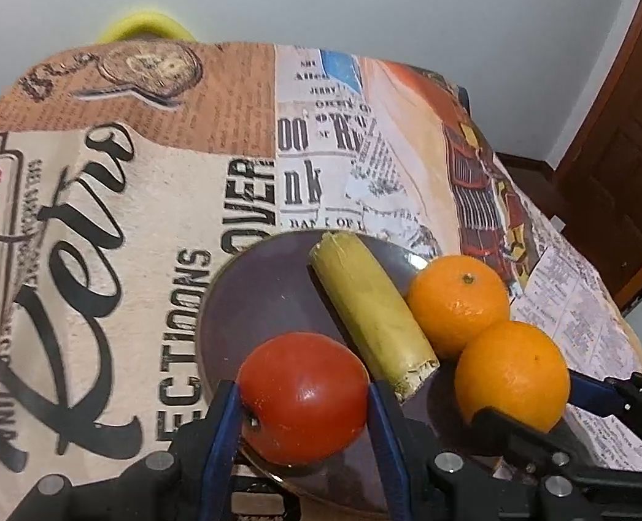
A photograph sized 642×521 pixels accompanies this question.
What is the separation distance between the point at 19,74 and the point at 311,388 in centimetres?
133.7

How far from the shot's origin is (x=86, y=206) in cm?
22.5

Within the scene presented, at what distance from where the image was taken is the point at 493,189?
386 millimetres

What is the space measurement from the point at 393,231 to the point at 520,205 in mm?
187

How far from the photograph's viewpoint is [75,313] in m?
0.186

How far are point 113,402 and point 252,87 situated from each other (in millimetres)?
368

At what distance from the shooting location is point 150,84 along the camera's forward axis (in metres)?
0.347

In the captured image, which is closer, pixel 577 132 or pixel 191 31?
pixel 191 31

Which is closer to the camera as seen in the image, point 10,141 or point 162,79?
point 10,141

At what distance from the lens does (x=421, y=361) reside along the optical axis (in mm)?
182

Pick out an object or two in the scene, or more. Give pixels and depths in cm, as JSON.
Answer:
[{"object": "tomato", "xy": [304, 396], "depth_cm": 10.0}, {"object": "plate", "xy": [257, 296], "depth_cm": 21.4}]

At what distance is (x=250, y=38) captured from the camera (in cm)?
104.8

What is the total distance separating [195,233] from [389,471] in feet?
0.720

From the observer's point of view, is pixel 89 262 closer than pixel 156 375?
No

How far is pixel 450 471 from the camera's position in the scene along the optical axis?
0.069 metres

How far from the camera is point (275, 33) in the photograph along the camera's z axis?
41.66 inches

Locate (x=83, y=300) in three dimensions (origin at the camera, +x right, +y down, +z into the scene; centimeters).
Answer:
(-14.2, 2.1, 19.4)

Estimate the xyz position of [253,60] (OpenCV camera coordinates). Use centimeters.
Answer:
(-8.5, -26.4, 44.0)
